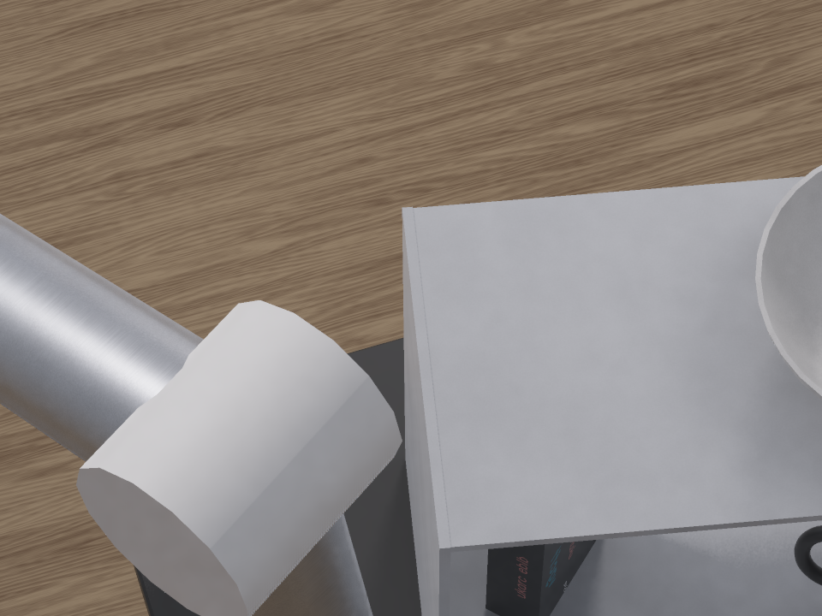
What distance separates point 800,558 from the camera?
1.72 metres

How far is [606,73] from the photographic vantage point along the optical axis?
293.7 cm

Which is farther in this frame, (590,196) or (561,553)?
(561,553)

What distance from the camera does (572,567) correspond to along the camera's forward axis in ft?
5.75

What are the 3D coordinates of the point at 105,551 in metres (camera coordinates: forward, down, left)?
(2.649, 0.231, 0.290)

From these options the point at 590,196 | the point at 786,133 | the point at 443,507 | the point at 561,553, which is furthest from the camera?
the point at 786,133

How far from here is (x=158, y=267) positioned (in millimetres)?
2814

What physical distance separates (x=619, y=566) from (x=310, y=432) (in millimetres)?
580

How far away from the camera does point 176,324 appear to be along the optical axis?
130.9cm

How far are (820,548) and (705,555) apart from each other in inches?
2.92

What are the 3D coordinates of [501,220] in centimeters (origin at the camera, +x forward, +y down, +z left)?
(156.4, -4.9, -5.1)

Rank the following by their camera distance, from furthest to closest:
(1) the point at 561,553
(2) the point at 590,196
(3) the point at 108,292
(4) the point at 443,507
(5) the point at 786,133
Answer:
(5) the point at 786,133
(1) the point at 561,553
(2) the point at 590,196
(4) the point at 443,507
(3) the point at 108,292

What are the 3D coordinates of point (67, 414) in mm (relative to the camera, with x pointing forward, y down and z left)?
(1287, 49, 159)

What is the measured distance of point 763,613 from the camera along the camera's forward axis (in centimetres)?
175.7

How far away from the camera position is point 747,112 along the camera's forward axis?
2.91 meters

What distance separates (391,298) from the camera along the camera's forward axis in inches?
109.99

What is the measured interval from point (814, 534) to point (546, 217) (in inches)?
11.14

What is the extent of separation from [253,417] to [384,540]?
576 mm

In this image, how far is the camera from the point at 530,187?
2862mm

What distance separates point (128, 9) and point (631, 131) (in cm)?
55.4

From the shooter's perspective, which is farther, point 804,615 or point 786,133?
point 786,133

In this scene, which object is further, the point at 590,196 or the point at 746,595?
the point at 746,595

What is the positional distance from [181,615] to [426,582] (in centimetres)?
19.6
